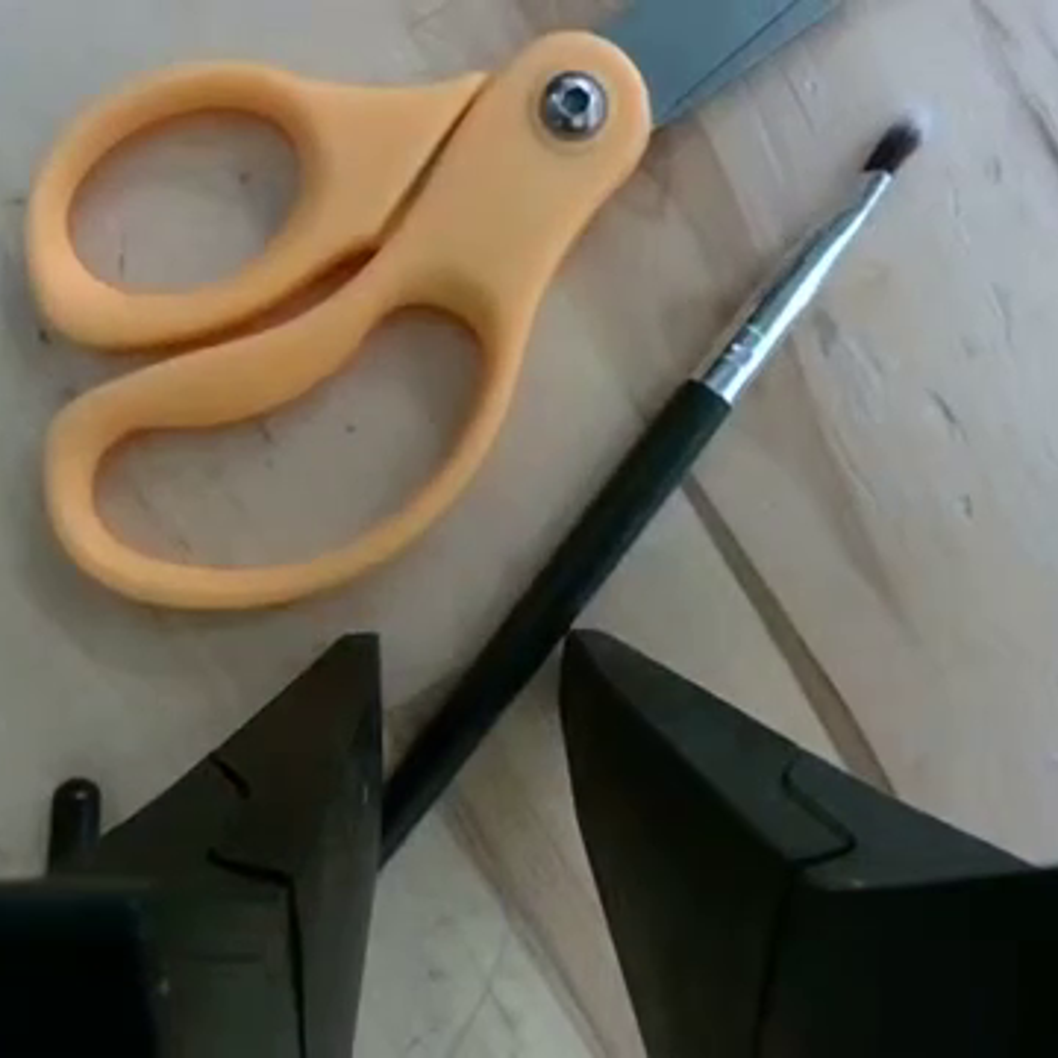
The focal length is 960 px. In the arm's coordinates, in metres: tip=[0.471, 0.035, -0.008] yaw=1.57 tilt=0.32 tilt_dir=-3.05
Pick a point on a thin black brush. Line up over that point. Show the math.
Thin black brush: pixel (645, 483)
Going straight down, the gripper lands at: (496, 694)
Error right in the image: about 0.016 m
Error up in the image: about 0.024 m
Image right, in the arm's axes = (cos(yaw), sin(yaw)) = (cos(1.57), sin(1.57)) = (0.001, 1.000)
Image up, in the arm's axes = (-sin(yaw), cos(yaw)) = (-1.000, 0.001)
Move = error right * image right + error up * image up = 0.016 * (0.001, 1.000) + 0.024 * (-1.000, 0.001) = (-0.024, 0.016) m
Goal = tip + move = (0.471, 0.035) + (-0.024, 0.016) = (0.447, 0.051) m
Length of the move = sqrt((-0.024)^2 + 0.016^2) = 0.029 m
Lined up already (within 0.02 m)? 0.029 >= 0.02, so no
